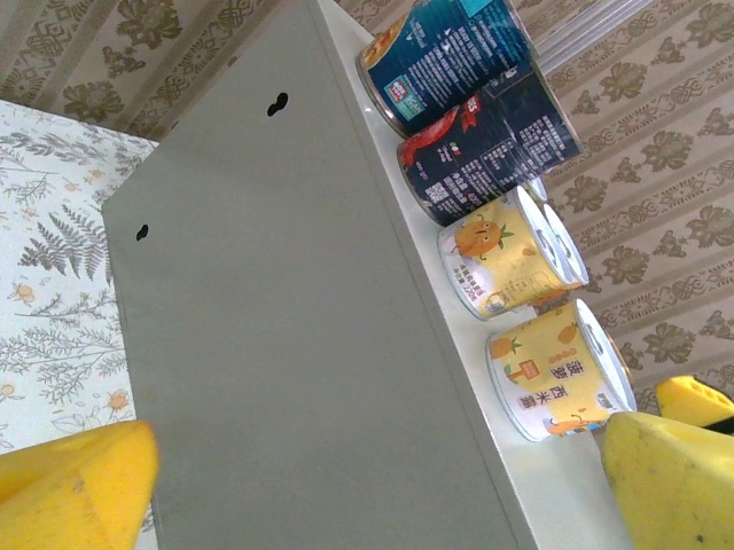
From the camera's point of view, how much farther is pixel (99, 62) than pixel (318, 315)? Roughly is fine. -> 19 centimetres
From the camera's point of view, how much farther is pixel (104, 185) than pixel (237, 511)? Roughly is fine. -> 18 centimetres
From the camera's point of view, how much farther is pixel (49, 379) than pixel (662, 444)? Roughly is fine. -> 32 centimetres
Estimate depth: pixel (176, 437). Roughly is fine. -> 40 centimetres
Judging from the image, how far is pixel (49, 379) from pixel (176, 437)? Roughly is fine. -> 12 centimetres
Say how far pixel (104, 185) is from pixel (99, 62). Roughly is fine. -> 14 centimetres
